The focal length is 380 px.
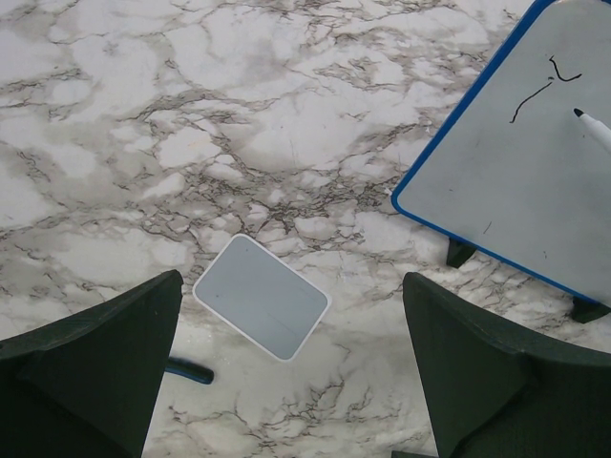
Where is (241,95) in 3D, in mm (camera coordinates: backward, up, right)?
(-380, 141, -69)

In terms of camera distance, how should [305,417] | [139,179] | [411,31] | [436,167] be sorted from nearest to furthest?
1. [436,167]
2. [305,417]
3. [139,179]
4. [411,31]

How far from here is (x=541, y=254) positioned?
1.078 ft

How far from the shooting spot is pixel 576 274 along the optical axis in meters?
0.333

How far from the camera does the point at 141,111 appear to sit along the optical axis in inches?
14.31

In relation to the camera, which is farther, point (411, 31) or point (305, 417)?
point (411, 31)

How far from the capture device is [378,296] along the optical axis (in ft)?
1.150

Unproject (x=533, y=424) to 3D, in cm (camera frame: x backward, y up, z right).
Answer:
(-6.5, -3.4, 3.9)

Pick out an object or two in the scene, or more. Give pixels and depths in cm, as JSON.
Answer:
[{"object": "grey tile", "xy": [263, 310], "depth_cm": 31.4}]

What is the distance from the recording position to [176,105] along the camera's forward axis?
369 millimetres

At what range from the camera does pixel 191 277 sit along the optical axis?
0.334 metres

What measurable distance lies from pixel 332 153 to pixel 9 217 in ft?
0.987

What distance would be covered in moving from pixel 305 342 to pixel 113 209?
212 mm

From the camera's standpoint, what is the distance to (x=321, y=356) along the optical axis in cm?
33.2

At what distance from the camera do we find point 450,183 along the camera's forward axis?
303 mm

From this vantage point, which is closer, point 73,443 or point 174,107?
point 73,443

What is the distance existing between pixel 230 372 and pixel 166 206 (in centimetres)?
16.0

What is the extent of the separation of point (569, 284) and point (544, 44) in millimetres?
240
